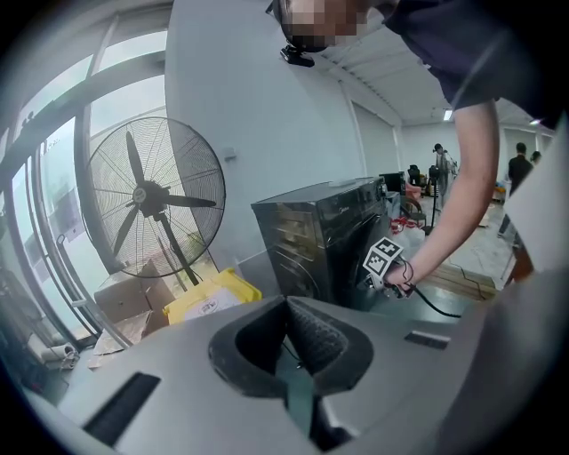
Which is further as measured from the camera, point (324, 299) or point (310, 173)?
point (310, 173)

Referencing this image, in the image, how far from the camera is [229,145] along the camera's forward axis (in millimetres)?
902

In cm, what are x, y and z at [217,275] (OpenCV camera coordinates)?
(-35.9, 25.5, 66.5)

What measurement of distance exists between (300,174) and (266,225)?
2.807ft

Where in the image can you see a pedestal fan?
[156,195]

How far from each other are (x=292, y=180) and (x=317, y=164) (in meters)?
0.43

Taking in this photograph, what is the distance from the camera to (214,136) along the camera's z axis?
829 mm

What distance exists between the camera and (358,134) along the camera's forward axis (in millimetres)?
1785

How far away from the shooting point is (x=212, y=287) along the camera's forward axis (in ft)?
1.88

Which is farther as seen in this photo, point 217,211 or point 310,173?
point 310,173

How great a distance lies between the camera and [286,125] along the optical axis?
1.13 metres

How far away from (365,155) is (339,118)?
1.04 metres

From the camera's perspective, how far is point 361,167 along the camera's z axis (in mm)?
1951

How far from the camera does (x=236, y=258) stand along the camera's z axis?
1043 mm

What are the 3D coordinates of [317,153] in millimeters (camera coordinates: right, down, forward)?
(389, -865, 1381)

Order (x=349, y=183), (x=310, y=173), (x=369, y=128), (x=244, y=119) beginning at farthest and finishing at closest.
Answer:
(x=369, y=128)
(x=310, y=173)
(x=244, y=119)
(x=349, y=183)

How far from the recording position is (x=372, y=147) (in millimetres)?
2342

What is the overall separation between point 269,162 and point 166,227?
0.92 meters
